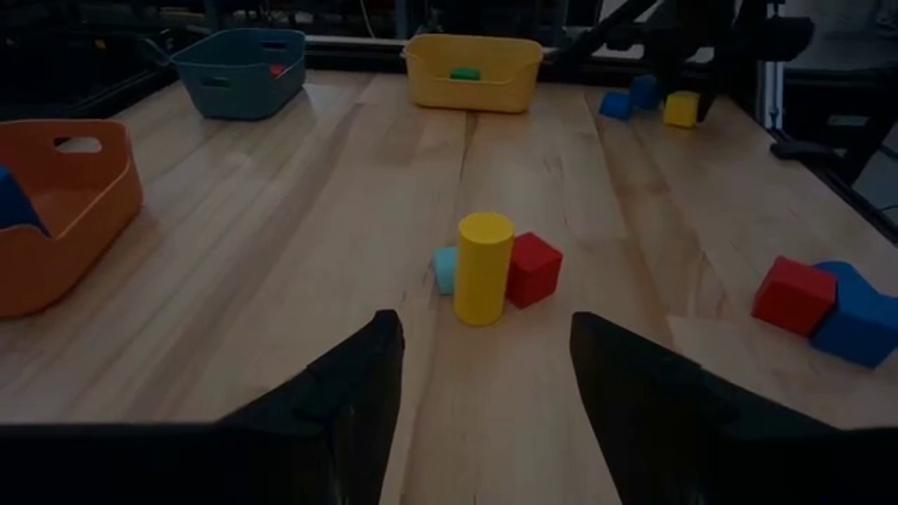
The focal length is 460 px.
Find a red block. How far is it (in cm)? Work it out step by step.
Location: (796, 292)
Edge pixels: (785, 329), (806, 265)
Size in pixels = sqrt((806 - 785)^2 + (329 - 265)^2) = 67 px
Actual size: about 3.9 cm
Depth = focal length * actual size / size in pixels = 460 * 3.9 / 67 = 26.8 cm
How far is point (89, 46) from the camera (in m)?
1.926
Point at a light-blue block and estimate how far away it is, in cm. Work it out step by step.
Location: (444, 254)
Edge pixels: (445, 247), (445, 293)
Size in pixels = 293 - 247 = 46 px
Actual size: about 2.9 cm
Depth = focal length * actual size / size in pixels = 460 * 2.9 / 46 = 29.0 cm
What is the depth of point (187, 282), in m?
0.283
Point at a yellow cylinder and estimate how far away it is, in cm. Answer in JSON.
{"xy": [484, 229], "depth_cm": 23.3}
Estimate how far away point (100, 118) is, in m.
0.467
